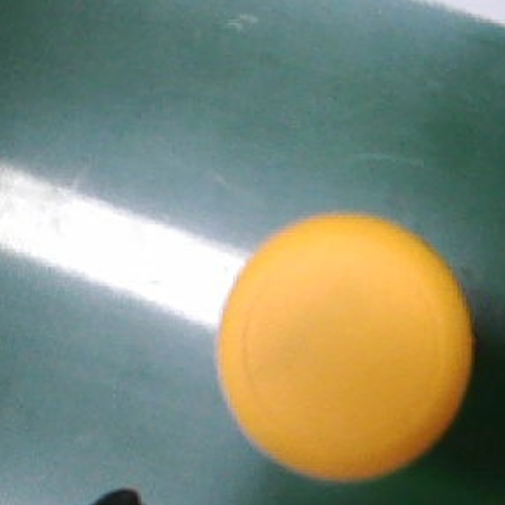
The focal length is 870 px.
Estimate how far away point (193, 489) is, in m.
0.198
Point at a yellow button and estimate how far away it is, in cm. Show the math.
Location: (343, 341)
Opposite edges: (313, 476), (377, 219)
Apparent span = √((377 − 313)² + (476 − 219)²) = 265 px
Actual span ≈ 4.0 cm
Distance = focal length × actual span ÷ apparent span = 870 × 4.0 ÷ 265 = 13.1 cm
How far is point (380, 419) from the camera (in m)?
0.126
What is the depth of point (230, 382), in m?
0.129
